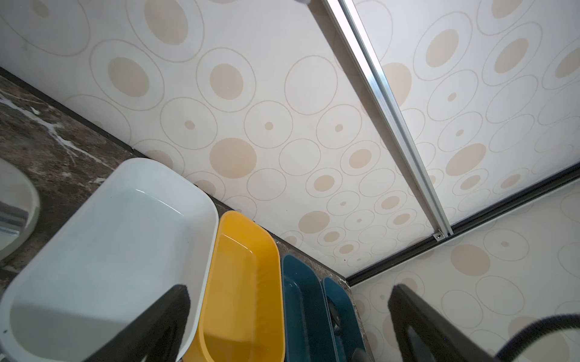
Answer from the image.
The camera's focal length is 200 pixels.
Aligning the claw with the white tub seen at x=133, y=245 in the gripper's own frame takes 22.5 centimetres to the left and 12.5 centimetres down.
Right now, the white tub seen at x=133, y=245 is 30.4 centimetres from the gripper tips.
